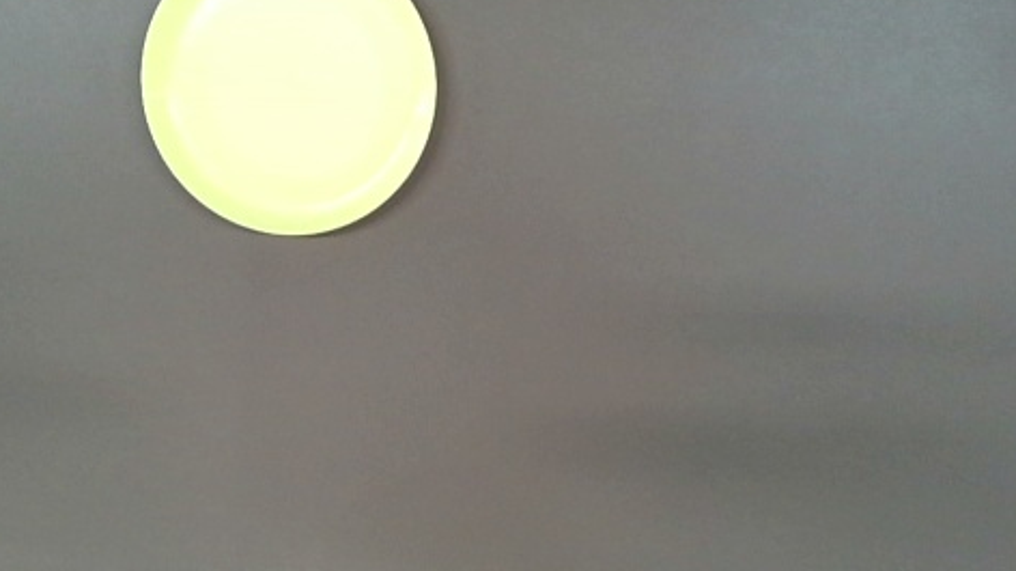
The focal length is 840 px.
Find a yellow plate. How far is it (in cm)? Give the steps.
Position in the image: (289, 65)
Endpoints: (143, 81), (435, 81)
Apparent size = 435 - 143 = 292 px
True size: about 18.6 cm
Distance = focal length * true size / apparent size = 840 * 18.6 / 292 = 53.5 cm
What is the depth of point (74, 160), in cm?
55.6
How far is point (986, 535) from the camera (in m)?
0.60
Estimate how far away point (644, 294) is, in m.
0.56
